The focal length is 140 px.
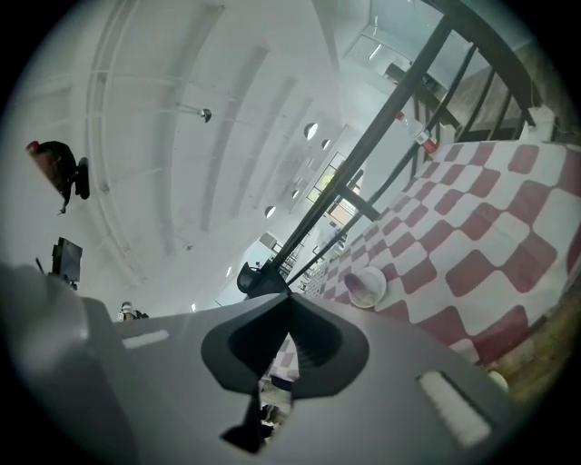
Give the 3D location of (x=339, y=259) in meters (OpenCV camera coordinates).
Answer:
(0.274, 0.163, 0.744)

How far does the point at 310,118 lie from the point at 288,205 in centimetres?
434.0

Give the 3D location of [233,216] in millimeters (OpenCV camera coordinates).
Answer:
(-2327, -556, 5293)

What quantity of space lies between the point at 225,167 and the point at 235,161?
1.280 ft

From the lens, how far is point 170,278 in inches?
127.20

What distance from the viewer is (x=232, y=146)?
338.6cm

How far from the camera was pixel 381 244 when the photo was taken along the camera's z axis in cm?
47.1

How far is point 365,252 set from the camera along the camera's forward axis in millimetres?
550

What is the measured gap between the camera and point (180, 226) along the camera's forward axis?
3.396m

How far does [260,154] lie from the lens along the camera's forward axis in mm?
4414

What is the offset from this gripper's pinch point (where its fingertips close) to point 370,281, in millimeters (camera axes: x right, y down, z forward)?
(263, 111, 288)

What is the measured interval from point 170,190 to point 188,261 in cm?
236.4

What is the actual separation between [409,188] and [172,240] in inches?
194.41

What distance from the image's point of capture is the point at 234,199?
4942 mm

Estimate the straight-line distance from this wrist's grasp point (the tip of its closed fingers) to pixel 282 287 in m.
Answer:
0.949

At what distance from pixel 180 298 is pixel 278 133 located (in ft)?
21.360

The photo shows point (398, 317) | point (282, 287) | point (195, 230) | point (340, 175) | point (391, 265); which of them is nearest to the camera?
point (398, 317)

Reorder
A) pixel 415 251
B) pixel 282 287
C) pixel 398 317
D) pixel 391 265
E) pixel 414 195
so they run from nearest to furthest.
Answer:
pixel 398 317
pixel 415 251
pixel 391 265
pixel 414 195
pixel 282 287

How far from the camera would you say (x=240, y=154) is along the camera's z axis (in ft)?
12.600

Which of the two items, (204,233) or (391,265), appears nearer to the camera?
(391,265)

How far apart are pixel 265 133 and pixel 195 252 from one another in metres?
4.506

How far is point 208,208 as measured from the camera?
13.394 feet

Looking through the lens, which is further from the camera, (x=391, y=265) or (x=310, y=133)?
(x=310, y=133)

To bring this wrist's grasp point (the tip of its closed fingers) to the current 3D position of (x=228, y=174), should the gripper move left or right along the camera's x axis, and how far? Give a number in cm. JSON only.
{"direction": "left", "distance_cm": 202.2}

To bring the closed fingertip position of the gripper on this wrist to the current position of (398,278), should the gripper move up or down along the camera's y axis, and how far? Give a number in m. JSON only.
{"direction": "down", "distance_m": 0.076}

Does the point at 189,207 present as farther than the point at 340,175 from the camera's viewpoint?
Yes

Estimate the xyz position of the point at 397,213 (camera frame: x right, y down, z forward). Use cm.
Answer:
(43.5, -6.8, 48.4)
